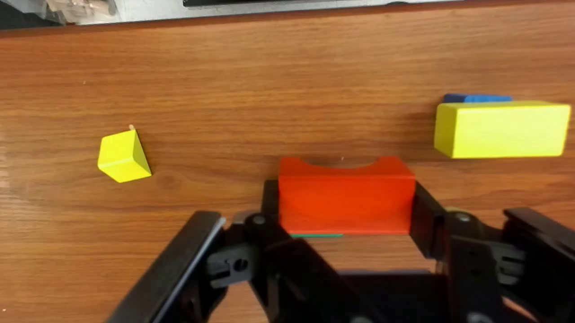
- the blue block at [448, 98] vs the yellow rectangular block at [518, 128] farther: blue block
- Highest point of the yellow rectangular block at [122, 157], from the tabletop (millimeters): 22
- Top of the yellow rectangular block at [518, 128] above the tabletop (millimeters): 60
